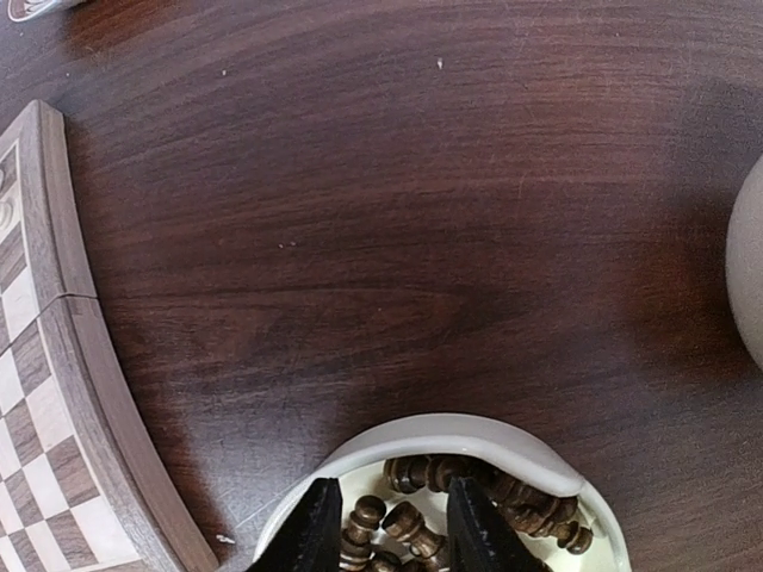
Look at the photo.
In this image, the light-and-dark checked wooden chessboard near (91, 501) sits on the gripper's left.
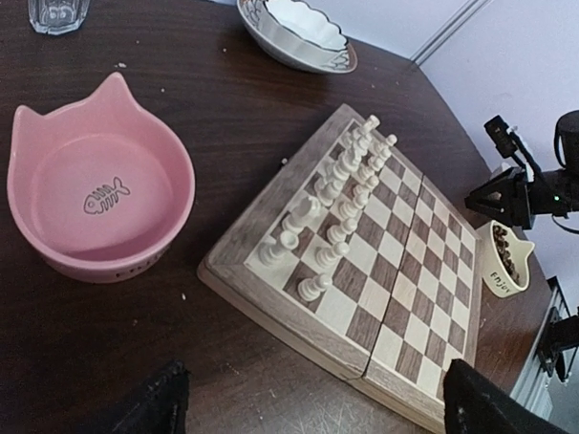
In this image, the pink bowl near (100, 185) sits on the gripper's left.
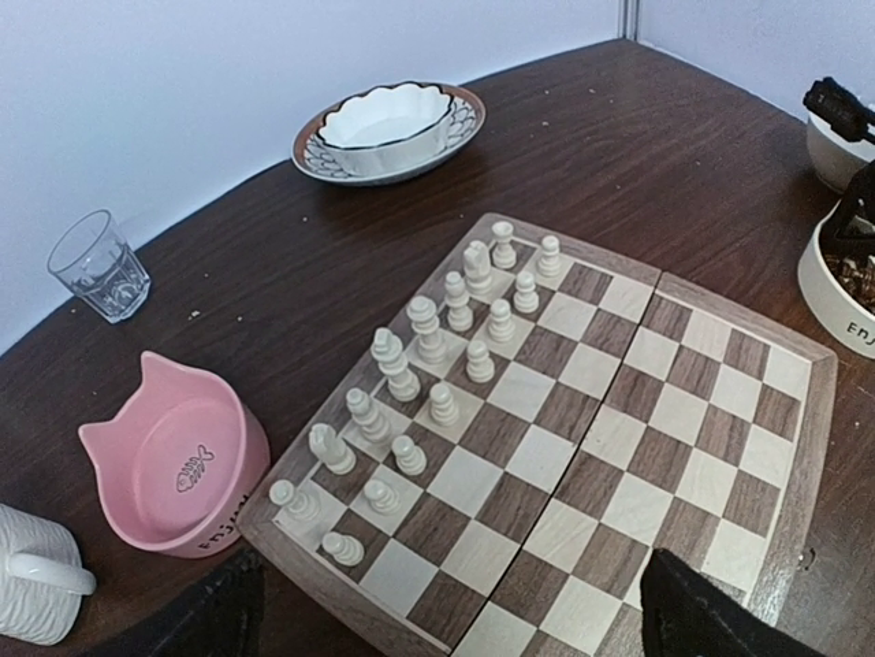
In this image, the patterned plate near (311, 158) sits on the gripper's left.
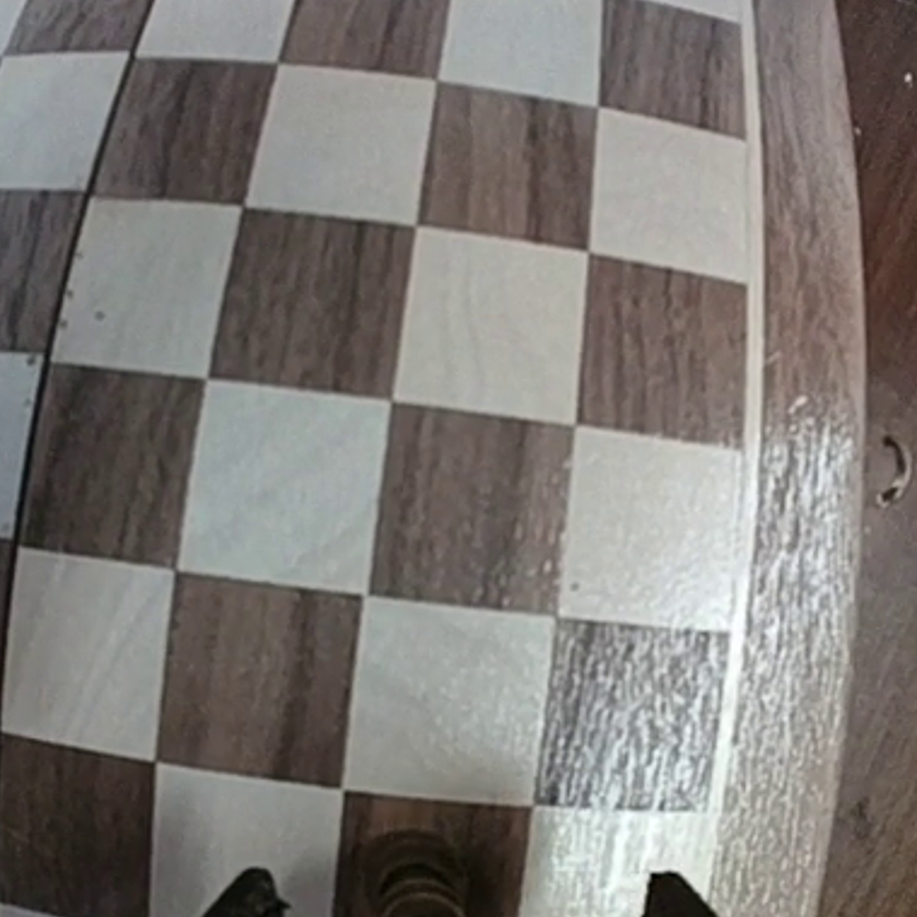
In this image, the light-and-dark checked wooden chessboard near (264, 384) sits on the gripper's left.
